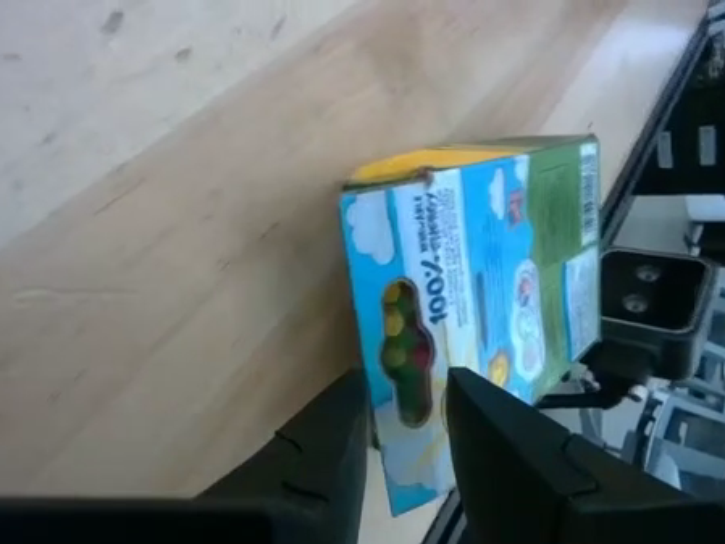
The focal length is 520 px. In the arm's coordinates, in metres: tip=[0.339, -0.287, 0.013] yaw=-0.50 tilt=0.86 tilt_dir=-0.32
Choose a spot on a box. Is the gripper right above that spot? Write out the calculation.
Box: at (472, 217)
Where the gripper would land: (390, 380)
Offset right in the picture ≈ 0.025 m
Offset up in the picture ≈ 0.034 m
Picture right, in the arm's axes = (cos(yaw), sin(yaw)) = (cos(-0.50), sin(-0.50)) = (0.878, -0.479)
Picture up, in the arm's axes = (-sin(yaw), cos(yaw)) = (0.479, 0.878)
Move = offset right × picture right + offset up × picture up = 0.025 × (0.878, -0.479) + 0.034 × (0.479, 0.878) = (0.038, 0.018) m
New position = tip + move = (0.339, -0.287) + (0.038, 0.018) = (0.377, -0.269) m
Length of the move = √(0.038² + 0.018²) = 0.042 m
Lined up (within 0.02 m)? 0.042 ≥ 0.02, so no
